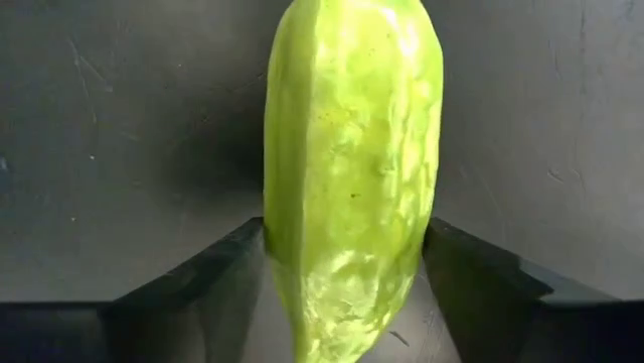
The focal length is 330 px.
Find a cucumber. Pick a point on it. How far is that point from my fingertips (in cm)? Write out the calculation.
Where the fingertips would meet: at (352, 234), depth ≈ 10.9 cm
Cucumber: at (351, 172), depth ≈ 8.9 cm
Ahead = object depth − fingertip depth = 8.9 − 10.9 = -2.0 cm
Right of the fingertips ≈ -0.2 cm
Down from the fingertips ≈ -2.0 cm
Straight-line distance = √(ahead² + right² + down²) = √((-2.0)² + (-0.2)² + (-2.0)²) = 2.8 cm
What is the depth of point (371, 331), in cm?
10.4
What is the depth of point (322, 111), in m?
0.084
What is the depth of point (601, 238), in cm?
15.3
